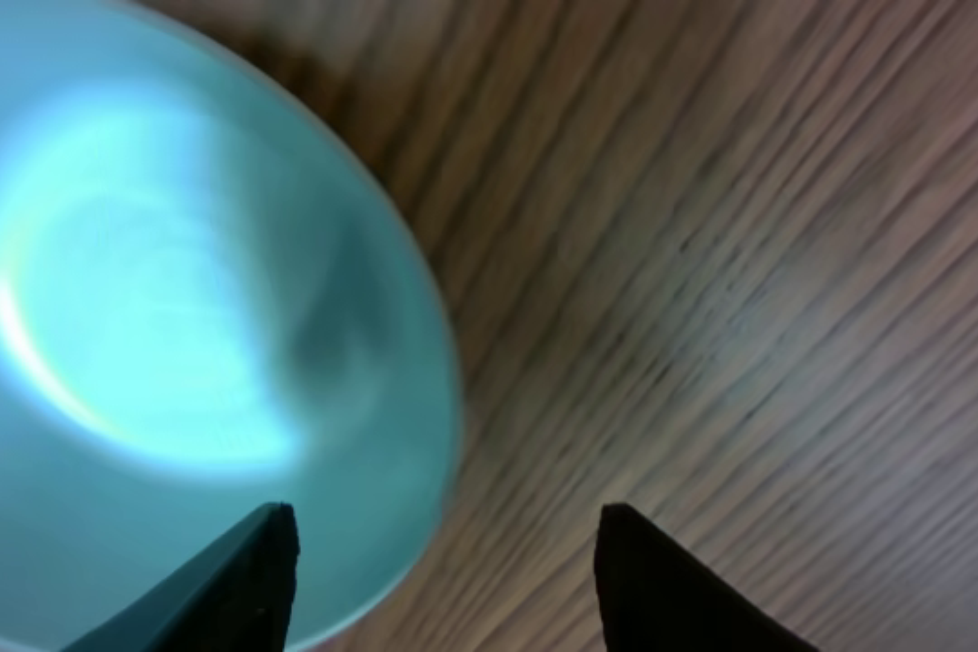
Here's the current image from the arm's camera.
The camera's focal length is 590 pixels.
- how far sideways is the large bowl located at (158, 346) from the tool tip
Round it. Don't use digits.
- Left: six centimetres
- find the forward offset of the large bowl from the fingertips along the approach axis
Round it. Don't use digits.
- Five centimetres
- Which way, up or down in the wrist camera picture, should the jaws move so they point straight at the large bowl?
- Up
